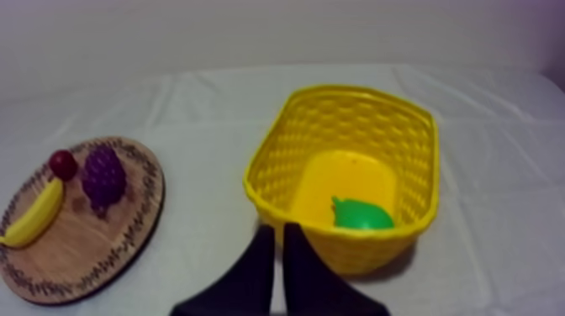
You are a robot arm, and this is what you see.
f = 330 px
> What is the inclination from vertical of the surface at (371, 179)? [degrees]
89 degrees
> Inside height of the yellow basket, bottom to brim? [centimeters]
10.6 centimetres
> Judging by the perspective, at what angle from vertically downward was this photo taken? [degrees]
46 degrees
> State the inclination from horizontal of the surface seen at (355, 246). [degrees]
85 degrees
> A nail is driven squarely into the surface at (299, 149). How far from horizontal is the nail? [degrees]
14 degrees
